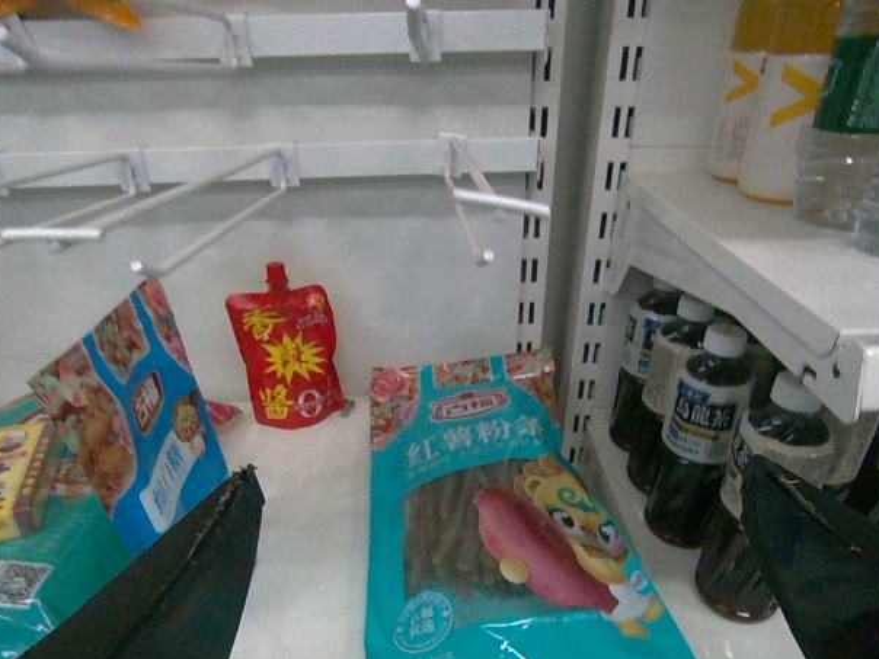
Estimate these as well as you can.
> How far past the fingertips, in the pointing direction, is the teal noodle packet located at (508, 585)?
Roughly 18.0 cm.
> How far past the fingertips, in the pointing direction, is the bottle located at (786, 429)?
Roughly 23.8 cm.
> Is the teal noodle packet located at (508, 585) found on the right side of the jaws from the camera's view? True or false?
true
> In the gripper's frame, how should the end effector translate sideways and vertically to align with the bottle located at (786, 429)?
The sideways and vertical offset from the gripper's axis to the bottle located at (786, 429) is 22.5 cm right and 16.9 cm down.
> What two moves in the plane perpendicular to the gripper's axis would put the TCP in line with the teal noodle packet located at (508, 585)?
The in-plane displacement from the gripper axis to the teal noodle packet located at (508, 585) amounts to 3.5 cm right and 25.2 cm down.
